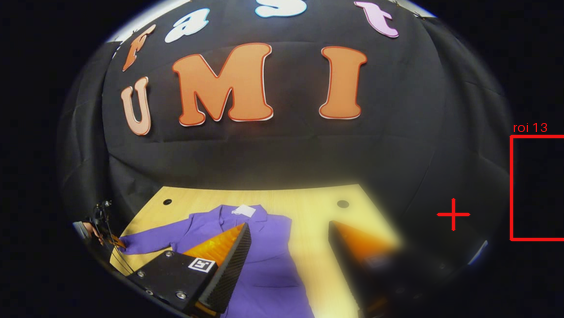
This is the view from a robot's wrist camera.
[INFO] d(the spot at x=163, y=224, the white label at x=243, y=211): 38 cm
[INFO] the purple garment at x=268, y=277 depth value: 30 cm
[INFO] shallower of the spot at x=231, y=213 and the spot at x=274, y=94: the spot at x=274, y=94
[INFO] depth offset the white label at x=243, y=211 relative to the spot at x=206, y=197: -10 cm
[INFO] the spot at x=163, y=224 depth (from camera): 47 cm
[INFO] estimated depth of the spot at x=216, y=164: 63 cm
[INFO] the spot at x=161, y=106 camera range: 45 cm
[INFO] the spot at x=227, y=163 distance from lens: 63 cm
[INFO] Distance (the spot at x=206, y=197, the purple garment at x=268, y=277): 53 cm
